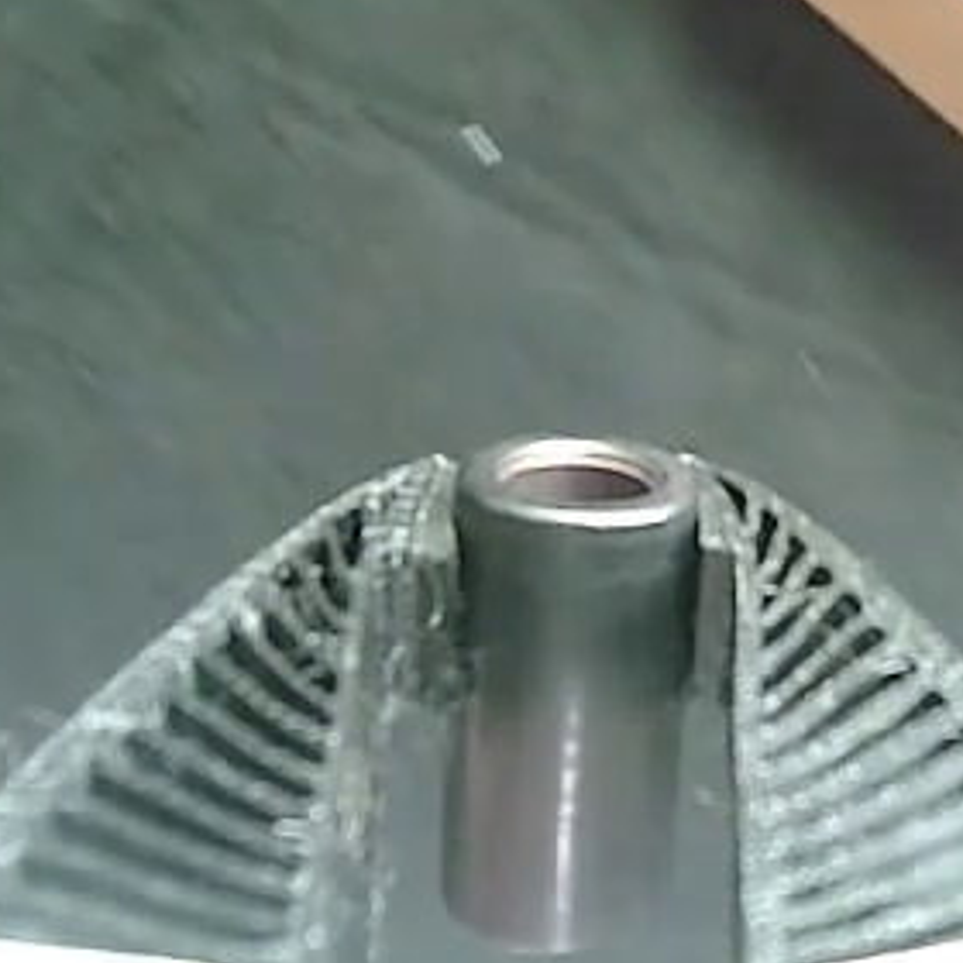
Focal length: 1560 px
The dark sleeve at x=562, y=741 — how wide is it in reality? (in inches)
0.7in
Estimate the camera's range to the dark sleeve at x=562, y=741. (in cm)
12.1cm
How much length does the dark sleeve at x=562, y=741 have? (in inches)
1.6in
